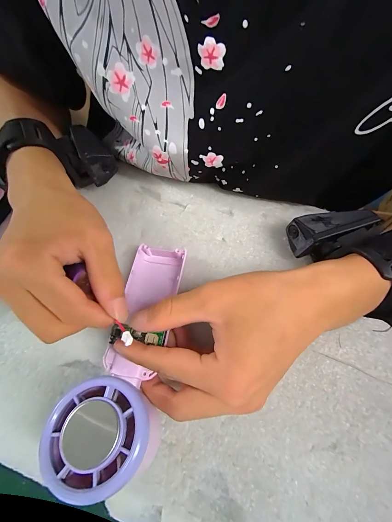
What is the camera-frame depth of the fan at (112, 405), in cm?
18.0
